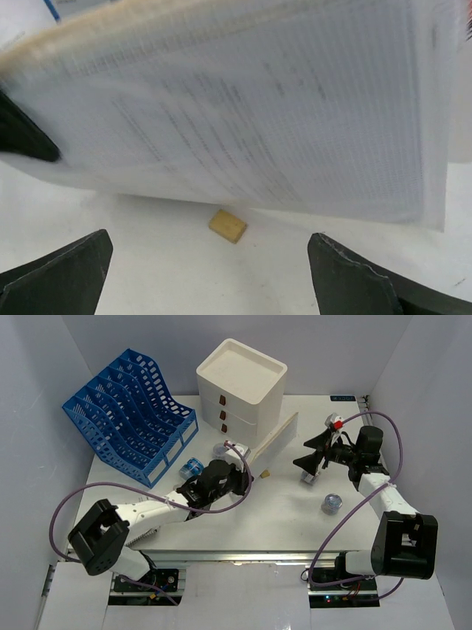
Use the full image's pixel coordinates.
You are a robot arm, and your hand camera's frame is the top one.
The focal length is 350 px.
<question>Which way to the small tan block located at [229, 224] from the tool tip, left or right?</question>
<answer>right</answer>
